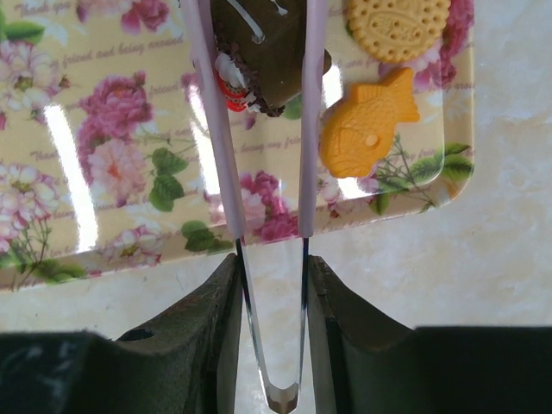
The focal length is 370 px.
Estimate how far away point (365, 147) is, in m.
0.190
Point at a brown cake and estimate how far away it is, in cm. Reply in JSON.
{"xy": [268, 53], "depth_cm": 11.8}
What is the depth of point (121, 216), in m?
0.214
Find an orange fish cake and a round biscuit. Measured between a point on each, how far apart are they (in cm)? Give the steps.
Orange fish cake: at (362, 130), depth ≈ 18.5 cm
Round biscuit: at (396, 27), depth ≈ 17.6 cm
Difference in the image plane ≈ 5.0 cm
Depth difference = 18.5 − 17.6 = 0.9 cm
Distance = √(difference in the image plane² + depth difference²) = √(5.0² + 0.9²) = 5.1 cm
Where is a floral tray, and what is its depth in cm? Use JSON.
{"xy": [52, 172], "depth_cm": 20.2}
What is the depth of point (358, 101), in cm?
18.2
